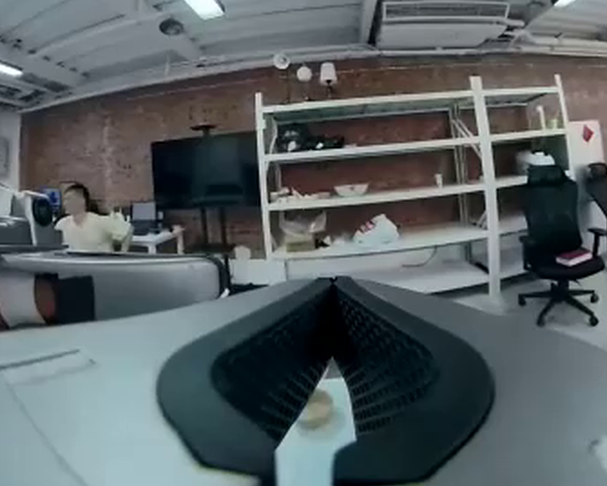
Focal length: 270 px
**From where this photo was taken, how far away is the spot at (365, 209)? Tell me briefly.**
The distance between the lens and the spot at (365, 209) is 2.76 m.

**Please tell me the depth of the spot at (441, 127) as seen from the camera. Tell me briefly.**
In camera coordinates, the spot at (441, 127) has a depth of 2.48 m.

**How far does the spot at (365, 209) sit from the spot at (214, 164)? Tell me briefly.**
The distance of the spot at (214, 164) from the spot at (365, 209) is about 1.55 m.

**Checking: how far is the spot at (214, 164) from my camera right now? Tell me briefly.**
The spot at (214, 164) sits 2.51 m from the camera.

**How far back from the lens is the spot at (406, 178)? Tell me briefly.**
The distance between the lens and the spot at (406, 178) is 2.65 m.

**Say how far the spot at (519, 73) is from the spot at (339, 60). Tell me briefly.**
distance from the spot at (519, 73) to the spot at (339, 60) is roughly 2.20 m

**Estimate the camera's range to the spot at (256, 35). Tell me briefly.**
Measured from the camera, the spot at (256, 35) is 2.40 m away.

